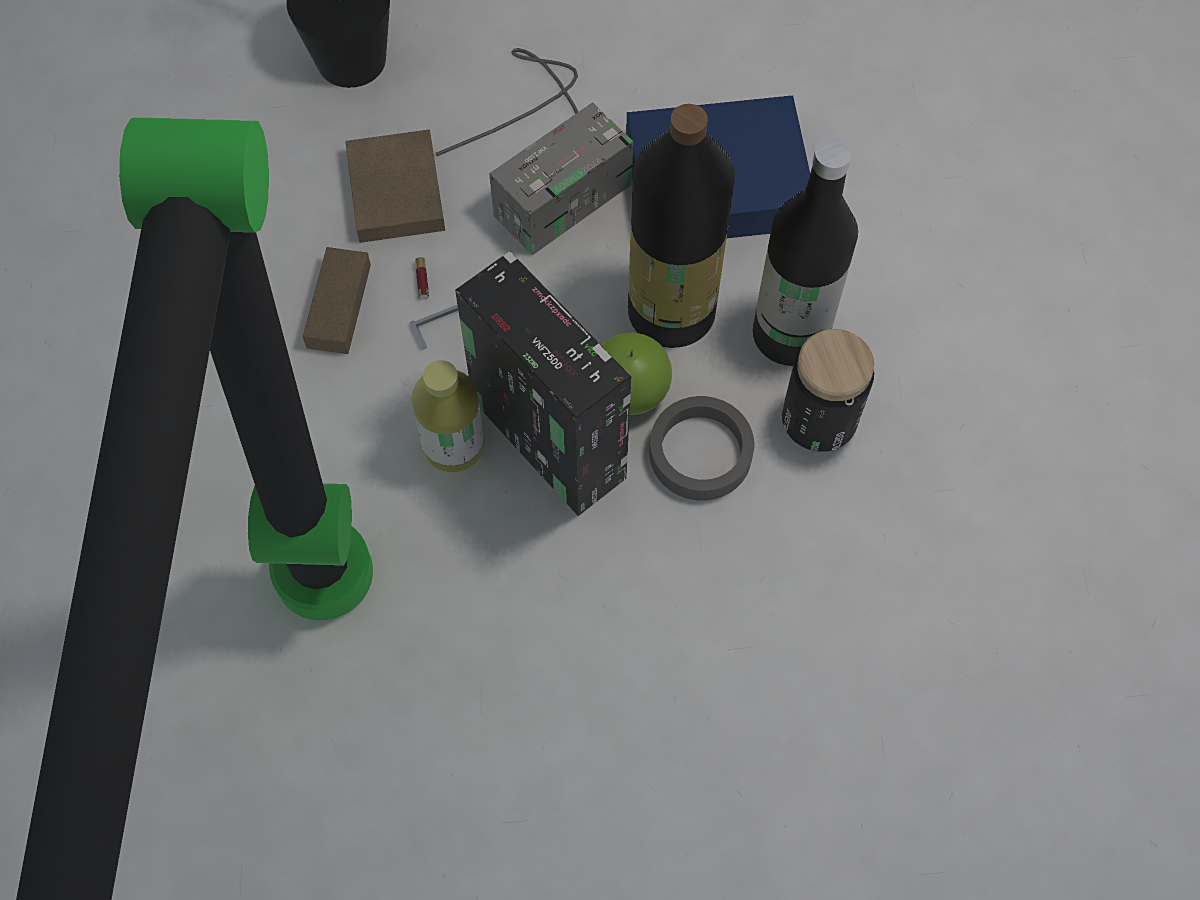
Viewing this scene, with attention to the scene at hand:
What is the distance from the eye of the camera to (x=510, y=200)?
1531 millimetres

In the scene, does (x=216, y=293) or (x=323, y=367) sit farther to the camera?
(x=323, y=367)

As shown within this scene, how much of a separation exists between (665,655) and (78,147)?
818 millimetres

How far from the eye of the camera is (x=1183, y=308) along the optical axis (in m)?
1.559

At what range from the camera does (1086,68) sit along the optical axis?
1682 mm

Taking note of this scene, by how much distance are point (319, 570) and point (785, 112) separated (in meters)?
0.671

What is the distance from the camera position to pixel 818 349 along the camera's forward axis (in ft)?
4.596

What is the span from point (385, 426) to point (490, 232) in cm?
23.9

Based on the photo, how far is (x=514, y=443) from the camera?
4.872 feet

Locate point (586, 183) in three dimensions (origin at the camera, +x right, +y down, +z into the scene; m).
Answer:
(-0.013, -0.264, 1.546)

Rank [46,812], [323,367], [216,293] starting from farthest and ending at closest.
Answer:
1. [323,367]
2. [216,293]
3. [46,812]

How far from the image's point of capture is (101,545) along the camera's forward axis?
2.993ft

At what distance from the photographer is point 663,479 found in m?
1.466

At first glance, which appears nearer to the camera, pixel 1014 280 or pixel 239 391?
pixel 239 391

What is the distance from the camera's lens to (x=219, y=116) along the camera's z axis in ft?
5.419

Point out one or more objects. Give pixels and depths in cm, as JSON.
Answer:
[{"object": "box", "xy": [562, 178], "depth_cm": 152.9}]

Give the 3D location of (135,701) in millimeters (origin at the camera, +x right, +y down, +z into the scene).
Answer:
(-272, 147, 914)

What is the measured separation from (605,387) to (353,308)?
357 mm
